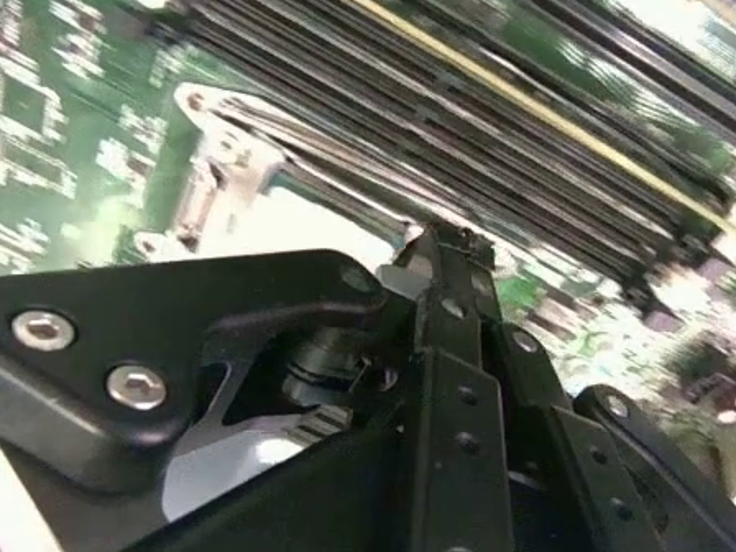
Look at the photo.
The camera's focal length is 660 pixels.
(1) From the camera, how far is pixel (518,342)?
Solution: 12.8 cm.
(2) Can you estimate how far pixel (518,342) is from pixel (38,495)?
Solution: 8.9 cm.
(3) Can you tell me whether pixel (588,487) or pixel (677,132) is closer to the camera?
Solution: Pixel (588,487).
